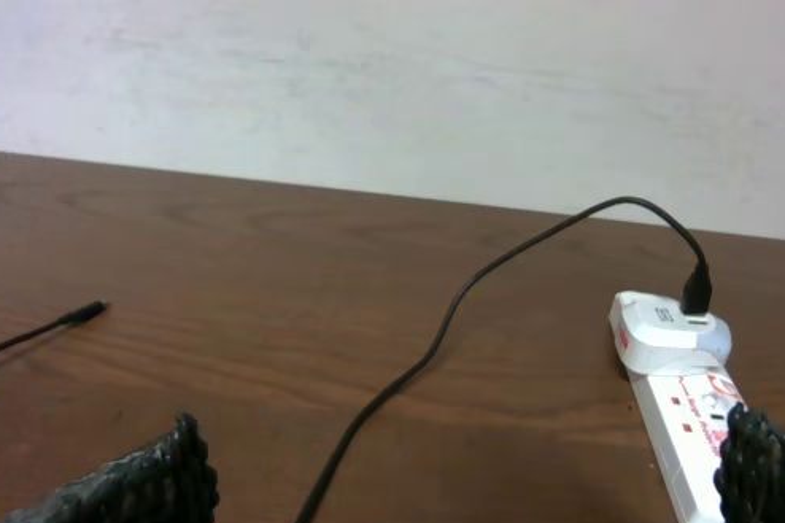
With respect to the gripper, is the white adapter at <672, 344> located on the left or on the right?
right
How far to go forward till I'm level with the white adapter at <672, 344>? Answer in cm.
20.9
